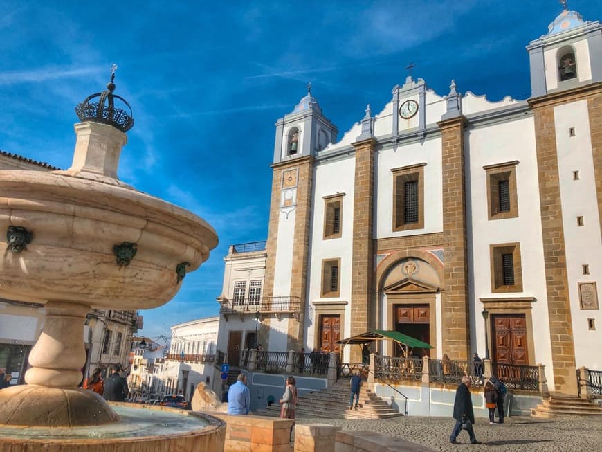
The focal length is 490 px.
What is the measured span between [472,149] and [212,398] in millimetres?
14257

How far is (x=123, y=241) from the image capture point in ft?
14.4

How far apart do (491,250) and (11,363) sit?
18.1 m

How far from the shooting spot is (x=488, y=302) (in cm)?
1786

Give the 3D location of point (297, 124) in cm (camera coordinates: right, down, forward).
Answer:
(-20, -535, 2597)

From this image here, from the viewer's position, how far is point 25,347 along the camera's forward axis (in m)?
18.3

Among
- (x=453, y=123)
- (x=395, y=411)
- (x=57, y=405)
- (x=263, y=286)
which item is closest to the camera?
(x=57, y=405)

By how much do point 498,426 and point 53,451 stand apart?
11.5 metres

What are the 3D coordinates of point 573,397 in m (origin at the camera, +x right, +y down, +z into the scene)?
(8.02, 5.05, 14.53)

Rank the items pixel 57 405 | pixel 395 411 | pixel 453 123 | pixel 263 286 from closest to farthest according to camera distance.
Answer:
1. pixel 57 405
2. pixel 395 411
3. pixel 453 123
4. pixel 263 286

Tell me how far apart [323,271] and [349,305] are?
217cm

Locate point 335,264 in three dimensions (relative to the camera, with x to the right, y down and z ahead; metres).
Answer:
(1.59, 1.74, 22.52)

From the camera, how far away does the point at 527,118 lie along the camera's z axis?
18.9m

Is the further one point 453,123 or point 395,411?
point 453,123

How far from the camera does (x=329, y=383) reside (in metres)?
18.3

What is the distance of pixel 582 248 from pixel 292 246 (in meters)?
12.3

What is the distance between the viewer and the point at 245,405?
24.6 ft

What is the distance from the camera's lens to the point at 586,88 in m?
17.6

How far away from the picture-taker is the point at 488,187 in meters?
19.1

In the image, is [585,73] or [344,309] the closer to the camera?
[585,73]

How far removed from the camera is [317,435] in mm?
6914

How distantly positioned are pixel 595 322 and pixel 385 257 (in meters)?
8.09
